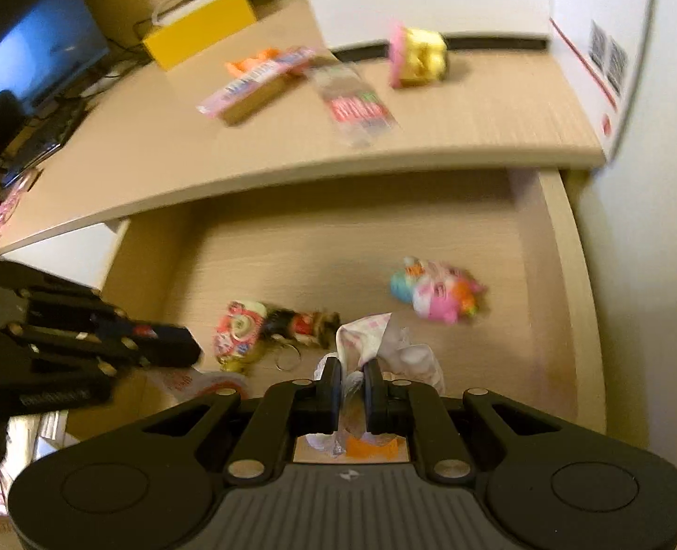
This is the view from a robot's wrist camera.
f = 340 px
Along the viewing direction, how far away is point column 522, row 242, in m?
0.300
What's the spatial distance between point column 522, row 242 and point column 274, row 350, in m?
0.261
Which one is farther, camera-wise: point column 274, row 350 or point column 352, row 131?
point column 274, row 350
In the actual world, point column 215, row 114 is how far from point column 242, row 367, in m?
0.247
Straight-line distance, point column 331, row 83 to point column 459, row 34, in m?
0.136
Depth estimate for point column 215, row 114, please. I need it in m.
0.296
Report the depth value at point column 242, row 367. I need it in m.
0.327
